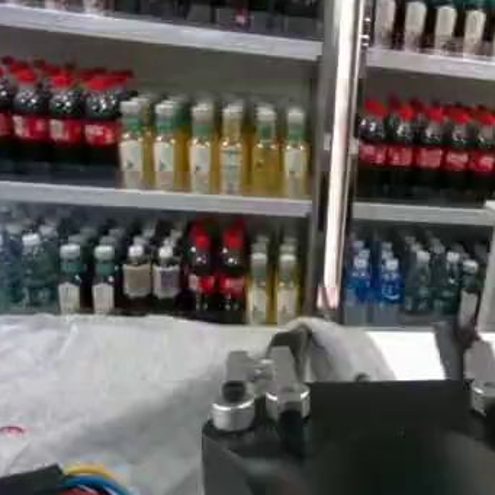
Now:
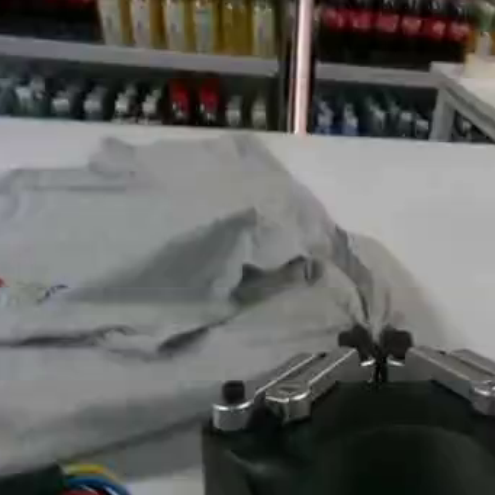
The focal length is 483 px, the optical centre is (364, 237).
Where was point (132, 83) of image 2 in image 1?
[151, 224]
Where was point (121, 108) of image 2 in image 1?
[135, 253]
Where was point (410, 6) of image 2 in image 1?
[454, 140]
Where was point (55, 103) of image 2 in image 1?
[64, 250]
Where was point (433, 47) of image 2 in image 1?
[481, 181]
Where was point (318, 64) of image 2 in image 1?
[354, 203]
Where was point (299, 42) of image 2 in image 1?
[334, 185]
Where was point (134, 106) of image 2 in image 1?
[150, 251]
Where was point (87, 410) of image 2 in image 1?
out of view
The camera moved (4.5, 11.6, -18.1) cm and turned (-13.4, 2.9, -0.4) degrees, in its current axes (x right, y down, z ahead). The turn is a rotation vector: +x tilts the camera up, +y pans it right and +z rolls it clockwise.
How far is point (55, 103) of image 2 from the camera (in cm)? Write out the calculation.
In image 1: (64, 250)
Lens distortion: small
Without the rotation = (64, 250) rotated by (13.4, -2.9, 0.4) degrees = (22, 132)
Disparity in x = 22 - 55 = -33 px
Pixels from centre = 22 - 364 = -342 px
Depth = (focal length * move right - pixels from centre * move ahead) / disparity = (483 * 4.5 - (-342) * (-18.1)) / (-33) = (2173.5 - 6190.2) / (-33) = -4016.7 / (-33) = 121.7 cm
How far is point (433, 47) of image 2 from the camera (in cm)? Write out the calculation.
In image 1: (481, 181)
Lens distortion: small
Without the rotation = (481, 181) rotated by (13.4, -2.9, 0.4) degrees = (462, 63)
Disparity in x = 462 - 433 = 29 px
Pixels from centre = 462 - 364 = 98 px
Depth = (focal length * move right - pixels from centre * move ahead) / disparity = (483 * 4.5 - 98 * (-18.1)) / 29 = (2173.5 - (-1773.8)) / 29 = 3947.3 / 29 = 136.1 cm
